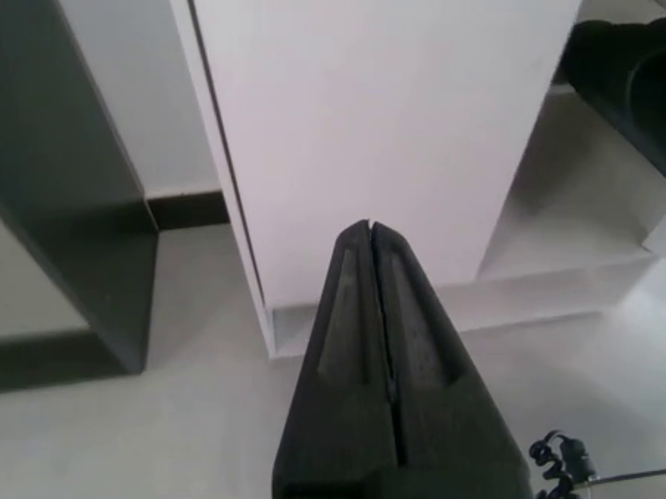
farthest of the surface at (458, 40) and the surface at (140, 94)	The surface at (140, 94).
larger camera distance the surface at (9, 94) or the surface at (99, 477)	The surface at (99, 477).
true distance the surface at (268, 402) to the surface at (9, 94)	419 mm.
